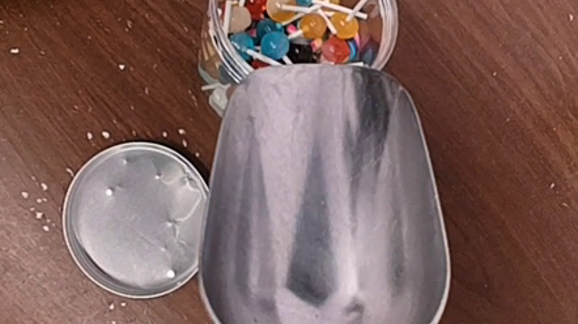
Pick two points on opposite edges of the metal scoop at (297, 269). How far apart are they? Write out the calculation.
Physical size ≈ 6.3 cm
Endpoints: (201, 258), (448, 287)
Size in the image = √((448 − 201)² + (287 − 258)²) = 249 px
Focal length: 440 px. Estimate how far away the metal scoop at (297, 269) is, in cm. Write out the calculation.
Distance = focal length × physical size / size in the image = 440 × 6.3 / 249 = 11.1 cm
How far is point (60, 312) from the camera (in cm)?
21.8
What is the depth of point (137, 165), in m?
0.24
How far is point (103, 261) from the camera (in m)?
0.23
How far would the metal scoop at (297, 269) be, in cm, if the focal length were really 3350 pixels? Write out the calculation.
Distance = focal length × physical size / size in the image = 3350 × 6.3 / 249 = 84.8 cm
